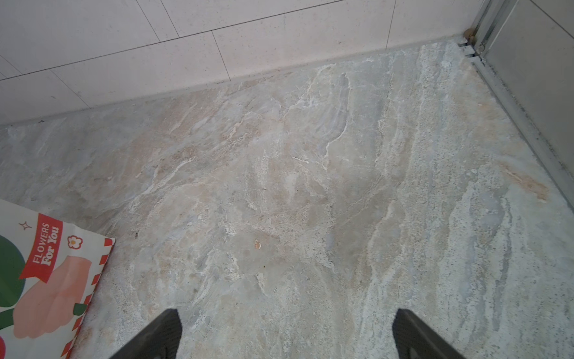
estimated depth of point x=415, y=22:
40.4 centimeters
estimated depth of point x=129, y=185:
34.7 centimeters
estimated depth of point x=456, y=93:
33.4 centimeters
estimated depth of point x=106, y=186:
35.4 centimeters
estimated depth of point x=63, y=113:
51.2 centimeters
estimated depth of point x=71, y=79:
45.2 centimeters
